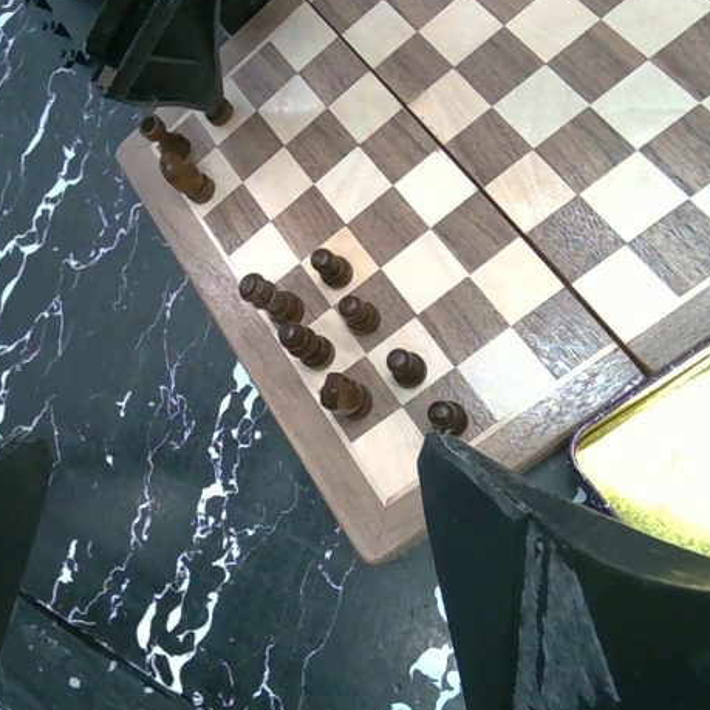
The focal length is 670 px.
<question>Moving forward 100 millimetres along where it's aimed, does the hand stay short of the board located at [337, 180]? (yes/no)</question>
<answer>yes</answer>
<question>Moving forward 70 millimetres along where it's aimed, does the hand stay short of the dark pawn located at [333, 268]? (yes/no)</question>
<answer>yes</answer>
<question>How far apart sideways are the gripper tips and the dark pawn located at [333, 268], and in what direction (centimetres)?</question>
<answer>4.3 centimetres right, approximately.</answer>
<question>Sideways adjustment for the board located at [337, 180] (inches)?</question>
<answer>It comes to 1.9 inches right.</answer>
